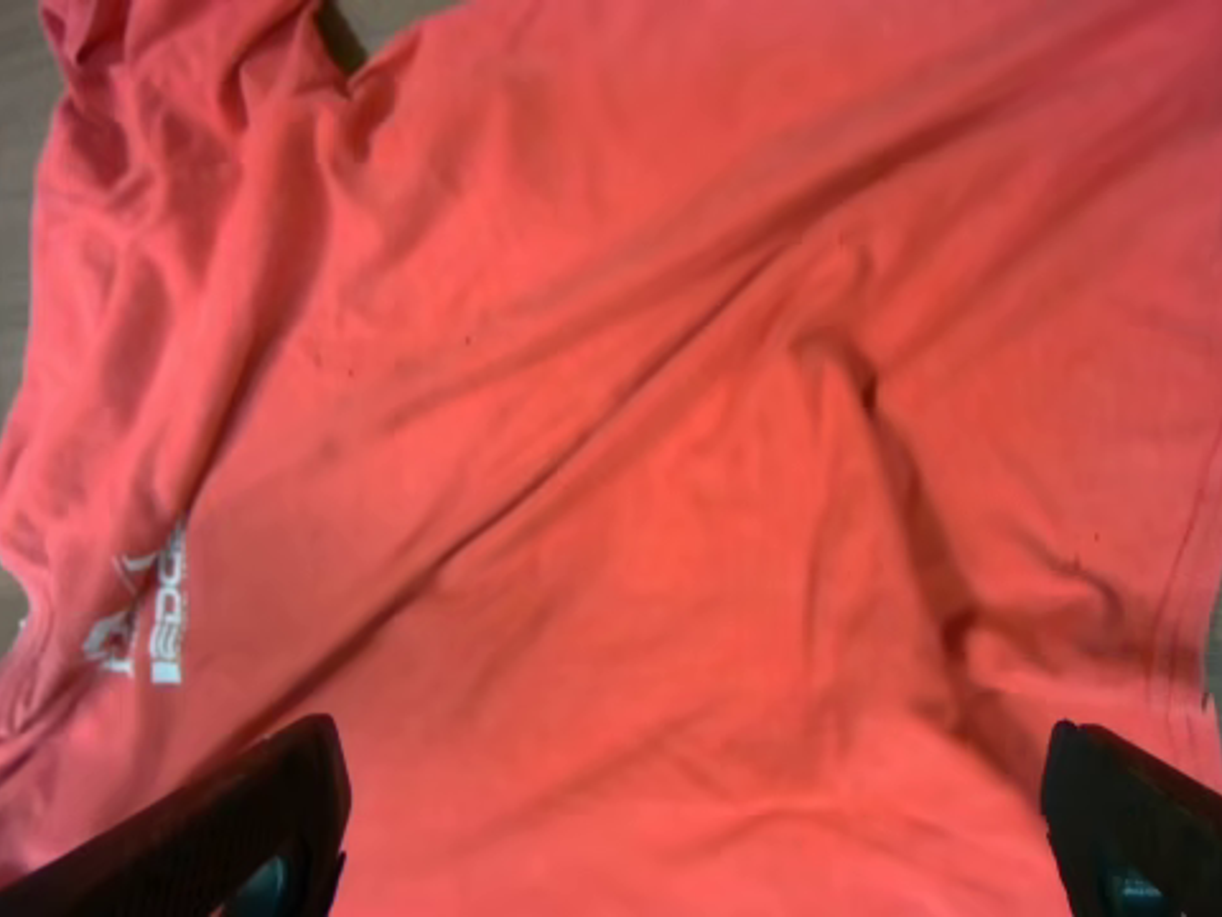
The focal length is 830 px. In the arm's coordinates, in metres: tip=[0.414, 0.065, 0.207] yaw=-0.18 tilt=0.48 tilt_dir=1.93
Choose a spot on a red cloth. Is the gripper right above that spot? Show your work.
Red cloth: pixel (665, 355)
Going straight down, the gripper lands at: (866, 540)
Gap right in the picture ≈ -0.079 m
Gap up in the picture ≈ 0.069 m
Picture right, in the arm's axes = (cos(yaw), sin(yaw)) = (cos(-0.18), sin(-0.18)) = (0.984, -0.179)
Picture up, in the arm's axes = (-sin(yaw), cos(yaw)) = (0.179, 0.984)
Move = gap right * picture right + gap up * picture up = -0.079 * (0.984, -0.179) + 0.069 * (0.179, 0.984) = (-0.065, 0.082) m
New position = tip + move = (0.414, 0.065) + (-0.065, 0.082) = (0.349, 0.147) m
Length of the move = sqrt((-0.065)^2 + 0.082^2) = 0.105 m
Lined up (within 0.02 m)? 0.105 >= 0.02, so no
